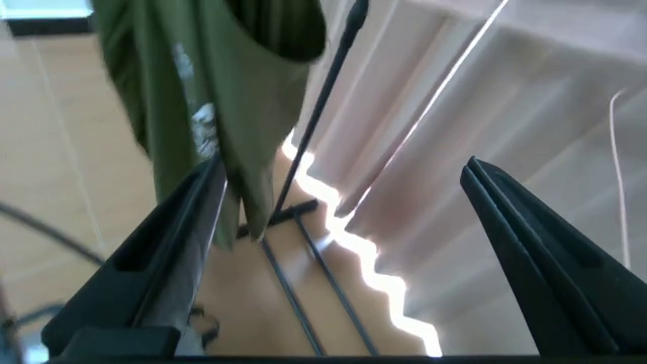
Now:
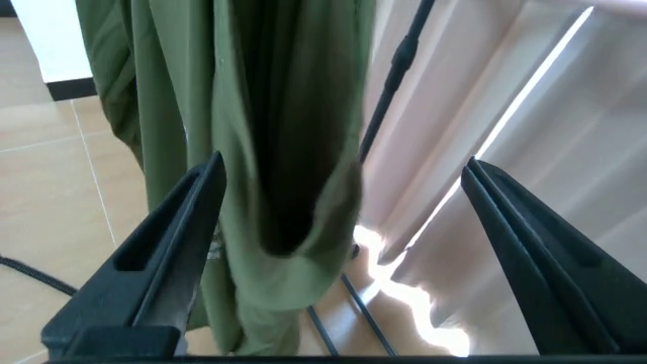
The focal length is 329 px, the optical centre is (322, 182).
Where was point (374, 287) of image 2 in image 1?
[329, 238]
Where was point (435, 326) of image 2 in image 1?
[377, 271]
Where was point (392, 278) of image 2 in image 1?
[345, 229]
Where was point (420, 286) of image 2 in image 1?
[368, 238]
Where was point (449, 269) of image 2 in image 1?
[393, 222]
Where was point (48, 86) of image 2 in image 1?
[8, 23]
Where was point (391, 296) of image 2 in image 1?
[343, 246]
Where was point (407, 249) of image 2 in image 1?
[360, 203]
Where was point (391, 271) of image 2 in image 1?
[345, 223]
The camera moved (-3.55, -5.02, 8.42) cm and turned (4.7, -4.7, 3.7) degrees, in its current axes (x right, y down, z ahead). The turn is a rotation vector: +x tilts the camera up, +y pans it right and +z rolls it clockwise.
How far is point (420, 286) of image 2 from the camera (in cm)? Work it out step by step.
Match in image 1: (368, 238)
Lens distortion: small
Corrected for the turn = (368, 238) rotated by (-4.7, 4.7, -3.7) degrees = (402, 263)
Parallax in y = 263 - 286 = -23 px
Pixels from centre = 263 - 182 = 81 px
Depth = (focal length * move down - pixels from centre * move ahead) / parallax = (329 * (-5.02) - 81 * 8.42) / (-23) = (-1651.58 - 682.02) / (-23) = -2333.6 / (-23) = 101.5 cm
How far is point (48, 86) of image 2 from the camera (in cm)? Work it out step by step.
Match in image 1: (8, 23)
Lens distortion: small
Corrected for the turn = (8, 23) rotated by (-4.7, 4.7, -3.7) degrees = (57, 82)
Parallax in x = 57 - 48 = 9 px, too small to triangulate
Estimated depth ≈ 147.6 cm
